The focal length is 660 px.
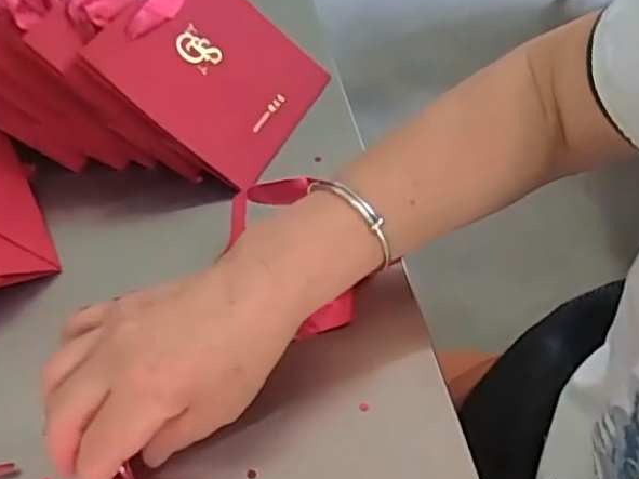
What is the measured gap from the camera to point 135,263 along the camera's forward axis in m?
0.600

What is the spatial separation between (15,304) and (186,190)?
0.139 meters

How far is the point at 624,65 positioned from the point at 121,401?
0.271m

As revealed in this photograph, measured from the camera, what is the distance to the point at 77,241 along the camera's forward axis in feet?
1.887

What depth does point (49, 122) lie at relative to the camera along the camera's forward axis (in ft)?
1.538

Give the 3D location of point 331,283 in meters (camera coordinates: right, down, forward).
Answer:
(0.006, 0.022, 0.332)

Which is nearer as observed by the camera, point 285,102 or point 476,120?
point 476,120

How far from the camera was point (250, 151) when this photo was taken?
1.563 ft

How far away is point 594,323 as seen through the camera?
417 mm

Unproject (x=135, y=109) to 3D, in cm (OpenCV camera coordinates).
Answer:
(-12.2, -8.6, 44.7)

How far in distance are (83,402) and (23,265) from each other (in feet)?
0.493

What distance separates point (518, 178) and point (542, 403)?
5.91 inches

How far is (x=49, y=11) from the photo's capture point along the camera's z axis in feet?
1.466

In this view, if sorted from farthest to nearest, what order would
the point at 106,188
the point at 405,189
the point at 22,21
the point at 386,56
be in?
the point at 386,56, the point at 106,188, the point at 22,21, the point at 405,189

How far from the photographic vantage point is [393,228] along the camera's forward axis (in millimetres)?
344

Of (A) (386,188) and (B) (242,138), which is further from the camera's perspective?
(B) (242,138)

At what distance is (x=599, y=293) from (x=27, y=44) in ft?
1.366

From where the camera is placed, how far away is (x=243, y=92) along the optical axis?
49.7cm

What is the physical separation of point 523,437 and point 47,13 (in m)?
0.415

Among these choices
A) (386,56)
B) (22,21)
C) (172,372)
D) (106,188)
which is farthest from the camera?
(386,56)

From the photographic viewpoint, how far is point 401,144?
1.197ft

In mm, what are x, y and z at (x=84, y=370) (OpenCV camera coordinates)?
(-108, 60, 302)

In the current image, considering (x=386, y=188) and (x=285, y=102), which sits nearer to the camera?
(x=386, y=188)
